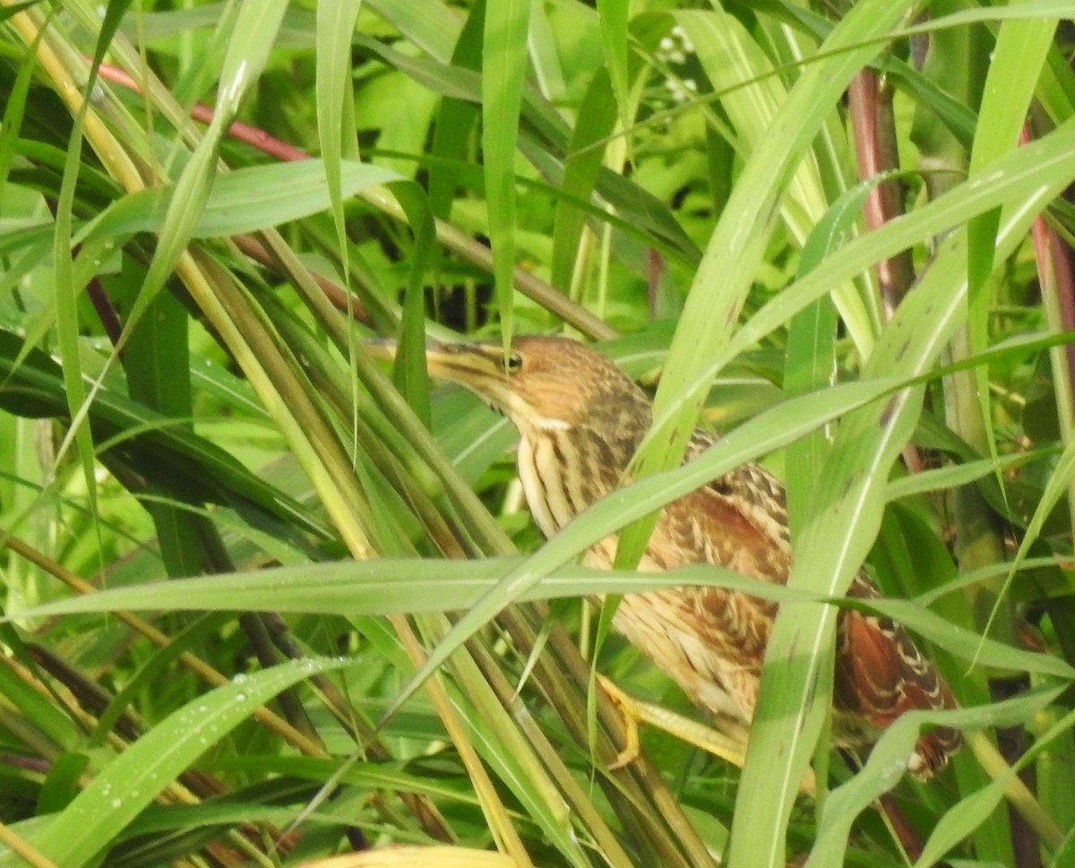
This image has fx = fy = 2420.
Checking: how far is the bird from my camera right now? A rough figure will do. Estimated at 88 cm.
